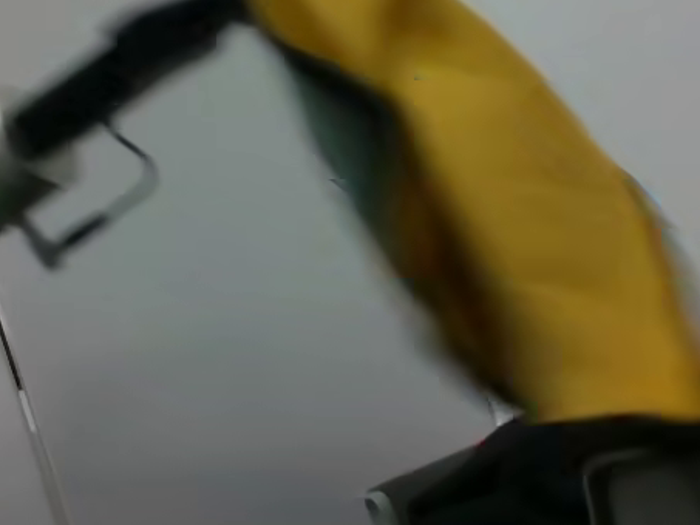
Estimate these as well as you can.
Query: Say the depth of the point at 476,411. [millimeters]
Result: Estimated at 868 mm.
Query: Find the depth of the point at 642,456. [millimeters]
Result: Roughly 394 mm from the viewpoint.
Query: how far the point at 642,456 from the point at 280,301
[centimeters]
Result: About 47.3 cm apart.
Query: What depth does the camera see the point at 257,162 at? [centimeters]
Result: 85.6 cm, roughly.
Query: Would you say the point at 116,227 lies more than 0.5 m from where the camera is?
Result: Yep.
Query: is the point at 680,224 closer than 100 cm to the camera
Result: Yep.
